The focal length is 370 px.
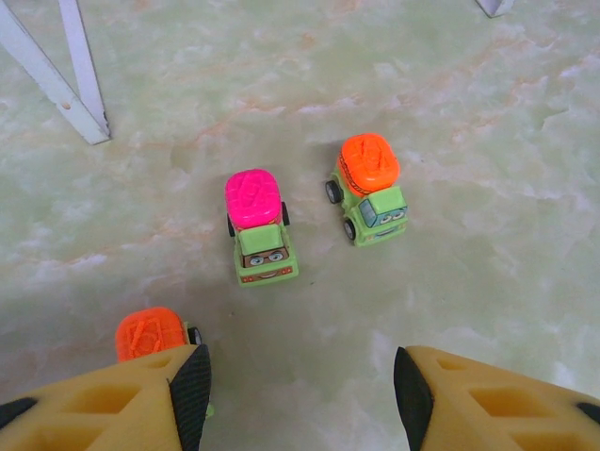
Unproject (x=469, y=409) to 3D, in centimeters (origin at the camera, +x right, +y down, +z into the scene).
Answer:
(2.8, 3.0, 6.0)

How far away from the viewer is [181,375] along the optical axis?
0.075 meters

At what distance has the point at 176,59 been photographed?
0.242m

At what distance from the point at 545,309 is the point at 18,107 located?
323mm

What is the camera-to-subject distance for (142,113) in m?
0.226

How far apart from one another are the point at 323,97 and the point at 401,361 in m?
0.184

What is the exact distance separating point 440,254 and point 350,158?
7.2 cm

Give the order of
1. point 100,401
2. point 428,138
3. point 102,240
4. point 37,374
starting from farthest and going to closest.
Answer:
1. point 428,138
2. point 102,240
3. point 37,374
4. point 100,401

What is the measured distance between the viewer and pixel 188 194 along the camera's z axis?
206 millimetres

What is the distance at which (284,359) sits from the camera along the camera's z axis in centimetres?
17.6

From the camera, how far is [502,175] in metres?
0.216

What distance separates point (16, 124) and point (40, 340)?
0.132 metres

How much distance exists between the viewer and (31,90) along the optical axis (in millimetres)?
230

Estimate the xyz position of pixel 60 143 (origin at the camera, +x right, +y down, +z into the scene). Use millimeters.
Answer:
(-141, -48, 216)

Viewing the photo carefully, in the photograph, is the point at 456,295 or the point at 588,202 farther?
the point at 588,202

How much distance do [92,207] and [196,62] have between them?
0.114m

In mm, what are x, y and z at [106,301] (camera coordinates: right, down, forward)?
(-97, 38, 184)

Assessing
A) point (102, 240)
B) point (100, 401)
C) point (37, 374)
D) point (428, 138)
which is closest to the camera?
point (100, 401)

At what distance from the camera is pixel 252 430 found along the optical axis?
0.165 meters

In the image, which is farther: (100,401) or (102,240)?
(102,240)

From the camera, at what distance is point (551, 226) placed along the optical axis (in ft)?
0.673

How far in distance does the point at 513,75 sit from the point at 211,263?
22.9 centimetres

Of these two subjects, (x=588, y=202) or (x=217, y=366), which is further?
(x=588, y=202)
